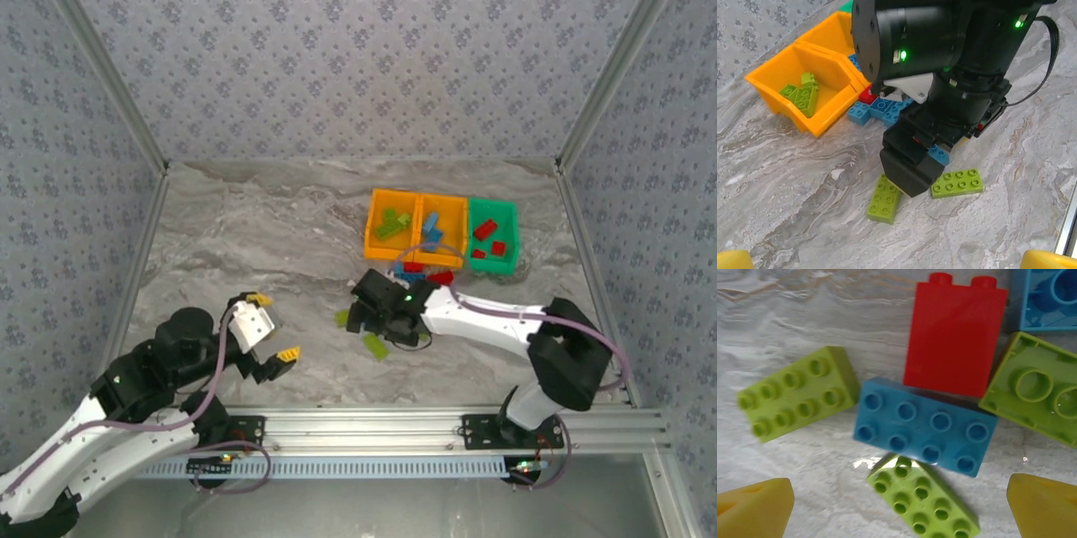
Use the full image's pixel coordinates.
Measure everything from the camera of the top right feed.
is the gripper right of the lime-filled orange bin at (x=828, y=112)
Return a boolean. True
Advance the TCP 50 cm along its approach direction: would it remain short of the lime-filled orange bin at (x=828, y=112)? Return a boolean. False
